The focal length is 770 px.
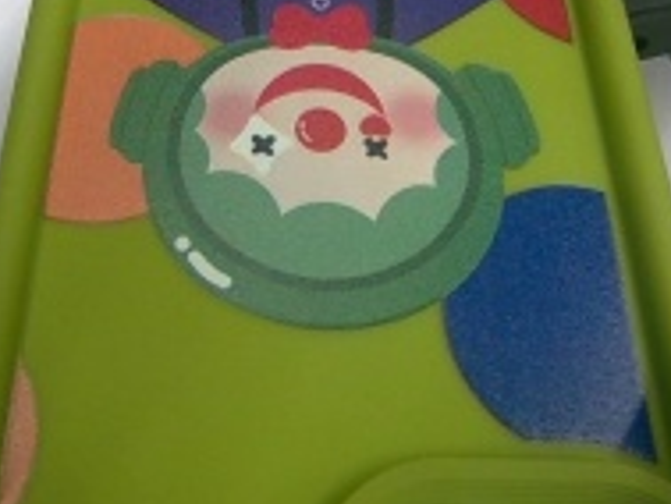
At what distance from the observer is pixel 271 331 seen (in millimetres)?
70

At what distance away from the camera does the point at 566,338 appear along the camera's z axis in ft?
0.244

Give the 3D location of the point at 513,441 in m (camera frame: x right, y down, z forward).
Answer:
(0.015, 0.017, 0.070)

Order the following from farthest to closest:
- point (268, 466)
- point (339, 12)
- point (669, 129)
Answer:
point (669, 129)
point (339, 12)
point (268, 466)

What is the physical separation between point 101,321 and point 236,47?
3.3 cm

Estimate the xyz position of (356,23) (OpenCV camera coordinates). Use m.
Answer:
(0.002, -0.025, 0.086)

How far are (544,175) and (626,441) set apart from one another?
0.088 feet

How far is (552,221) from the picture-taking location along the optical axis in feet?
0.260

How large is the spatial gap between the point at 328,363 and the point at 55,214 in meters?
0.030

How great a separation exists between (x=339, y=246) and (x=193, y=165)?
0.017 meters

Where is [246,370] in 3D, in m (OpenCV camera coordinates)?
(-0.008, 0.011, 0.069)

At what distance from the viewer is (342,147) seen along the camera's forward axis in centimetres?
7.9

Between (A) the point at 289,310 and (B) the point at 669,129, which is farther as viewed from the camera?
(B) the point at 669,129

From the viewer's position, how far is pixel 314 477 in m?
0.066

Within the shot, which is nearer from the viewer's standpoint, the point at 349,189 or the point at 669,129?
the point at 349,189

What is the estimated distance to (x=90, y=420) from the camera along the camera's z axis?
6.5 cm

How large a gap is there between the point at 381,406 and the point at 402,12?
44 mm

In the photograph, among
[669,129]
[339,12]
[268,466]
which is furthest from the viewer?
[669,129]

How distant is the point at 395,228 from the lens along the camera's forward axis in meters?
0.076

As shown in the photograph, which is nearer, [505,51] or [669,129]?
[505,51]

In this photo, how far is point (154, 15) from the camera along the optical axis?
3.28 inches

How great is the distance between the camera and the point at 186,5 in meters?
0.084
